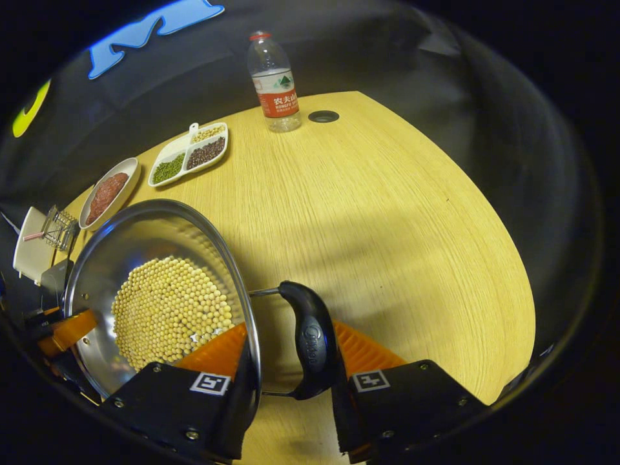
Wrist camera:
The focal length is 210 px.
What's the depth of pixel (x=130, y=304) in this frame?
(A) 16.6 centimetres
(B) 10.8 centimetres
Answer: (A)
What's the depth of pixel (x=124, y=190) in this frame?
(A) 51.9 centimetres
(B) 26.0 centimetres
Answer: (B)
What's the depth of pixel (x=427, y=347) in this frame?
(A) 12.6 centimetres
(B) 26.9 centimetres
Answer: (A)
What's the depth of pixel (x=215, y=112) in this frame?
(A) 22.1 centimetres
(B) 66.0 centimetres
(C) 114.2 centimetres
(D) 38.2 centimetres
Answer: (D)
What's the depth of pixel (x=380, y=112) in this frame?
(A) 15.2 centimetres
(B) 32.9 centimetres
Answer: (B)
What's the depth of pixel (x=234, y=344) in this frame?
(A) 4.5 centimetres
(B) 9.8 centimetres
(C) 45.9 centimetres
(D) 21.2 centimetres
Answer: (B)
